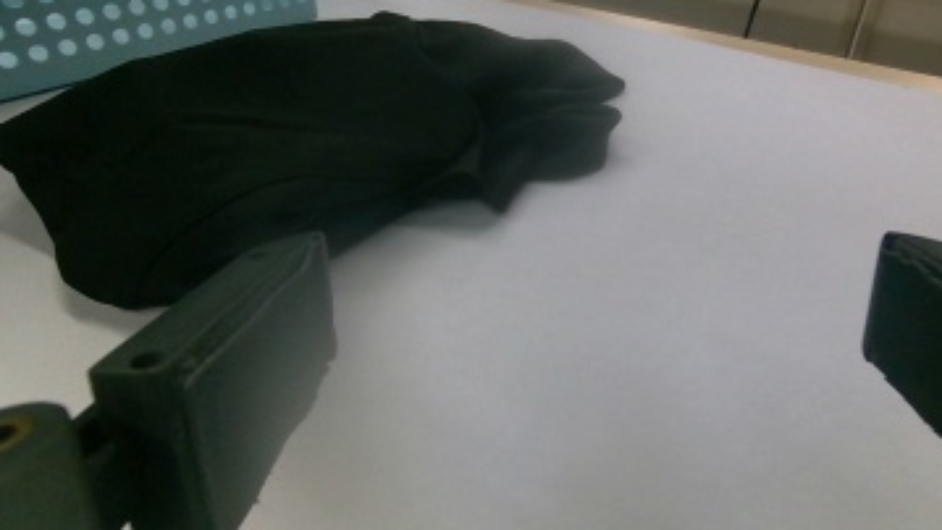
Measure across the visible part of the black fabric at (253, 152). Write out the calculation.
Actual size ≈ 27.5 cm
Endpoints: (41, 213), (589, 58)
Apparent size = √((589 - 41)² + (213 - 58)²) = 569 px
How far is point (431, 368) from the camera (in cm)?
17.9
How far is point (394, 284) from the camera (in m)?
0.210
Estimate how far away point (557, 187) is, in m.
0.268
